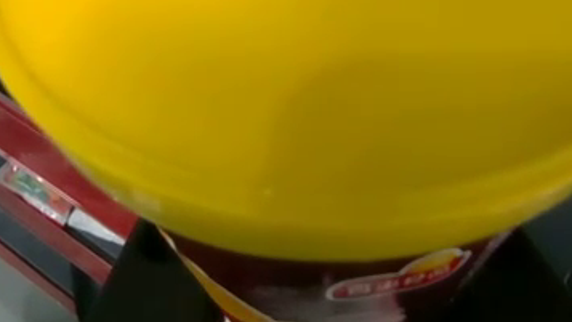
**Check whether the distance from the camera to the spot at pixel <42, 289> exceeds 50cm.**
yes

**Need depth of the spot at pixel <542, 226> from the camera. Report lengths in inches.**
11.2in

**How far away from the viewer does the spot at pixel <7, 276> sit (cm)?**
109.7cm

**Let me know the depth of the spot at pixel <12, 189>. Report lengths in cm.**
70.4cm

